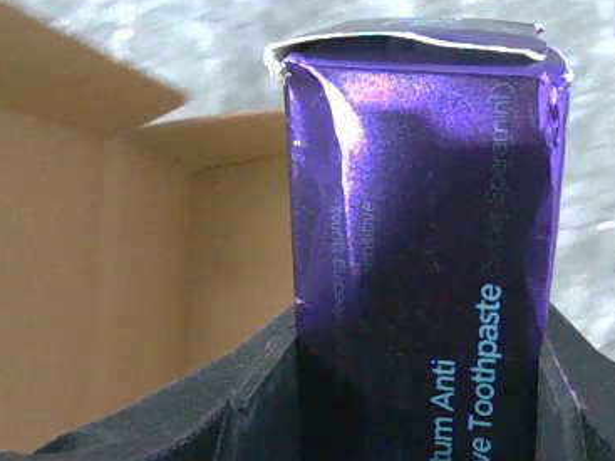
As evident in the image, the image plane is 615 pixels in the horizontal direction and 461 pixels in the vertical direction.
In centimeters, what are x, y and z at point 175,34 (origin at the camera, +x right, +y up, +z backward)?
(-7.9, 12.2, -47.3)

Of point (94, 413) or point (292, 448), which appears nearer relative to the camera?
point (292, 448)

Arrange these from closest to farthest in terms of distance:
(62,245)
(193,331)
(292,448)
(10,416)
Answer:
(292,448), (10,416), (62,245), (193,331)

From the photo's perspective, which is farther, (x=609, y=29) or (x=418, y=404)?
(x=609, y=29)

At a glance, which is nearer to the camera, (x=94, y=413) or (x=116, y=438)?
(x=116, y=438)

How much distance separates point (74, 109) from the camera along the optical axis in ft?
1.139

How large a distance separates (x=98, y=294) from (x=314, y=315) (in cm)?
28.3

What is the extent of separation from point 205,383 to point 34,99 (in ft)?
0.848

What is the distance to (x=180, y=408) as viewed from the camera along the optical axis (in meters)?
0.090

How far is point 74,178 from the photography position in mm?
364

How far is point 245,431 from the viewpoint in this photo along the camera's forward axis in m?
0.086

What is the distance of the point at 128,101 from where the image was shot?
1.172ft

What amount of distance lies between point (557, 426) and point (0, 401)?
29.5 cm

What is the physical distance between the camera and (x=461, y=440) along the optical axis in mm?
110

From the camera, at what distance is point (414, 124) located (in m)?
0.098

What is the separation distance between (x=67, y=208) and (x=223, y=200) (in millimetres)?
102

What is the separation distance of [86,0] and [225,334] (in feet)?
0.804

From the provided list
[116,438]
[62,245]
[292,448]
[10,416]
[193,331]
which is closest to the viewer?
[116,438]

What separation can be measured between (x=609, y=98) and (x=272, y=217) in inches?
7.71

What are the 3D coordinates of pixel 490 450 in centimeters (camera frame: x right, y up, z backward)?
(2.8, -3.4, -10.9)

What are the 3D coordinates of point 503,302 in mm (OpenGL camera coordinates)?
(28, -10, -102)

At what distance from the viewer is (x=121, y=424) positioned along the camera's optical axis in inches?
3.41

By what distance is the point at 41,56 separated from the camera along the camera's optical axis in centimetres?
30.0
